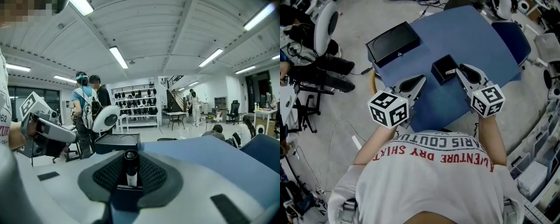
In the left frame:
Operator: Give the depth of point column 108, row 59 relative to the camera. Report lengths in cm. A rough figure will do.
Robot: 228 cm.
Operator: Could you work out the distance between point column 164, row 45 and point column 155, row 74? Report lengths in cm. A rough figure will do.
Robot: 184 cm.
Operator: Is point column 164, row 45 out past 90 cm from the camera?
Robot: Yep.
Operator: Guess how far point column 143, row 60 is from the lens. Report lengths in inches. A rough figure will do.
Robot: 108 in.
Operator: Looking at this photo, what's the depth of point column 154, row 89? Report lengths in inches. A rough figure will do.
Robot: 129 in.
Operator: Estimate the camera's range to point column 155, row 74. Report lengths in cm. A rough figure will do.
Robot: 377 cm.
